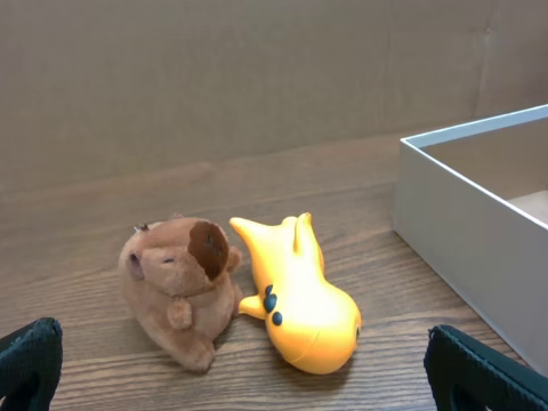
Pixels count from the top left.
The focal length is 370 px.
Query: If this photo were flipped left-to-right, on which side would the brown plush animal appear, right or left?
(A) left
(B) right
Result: B
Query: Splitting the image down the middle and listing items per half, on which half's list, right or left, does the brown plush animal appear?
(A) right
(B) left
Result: B
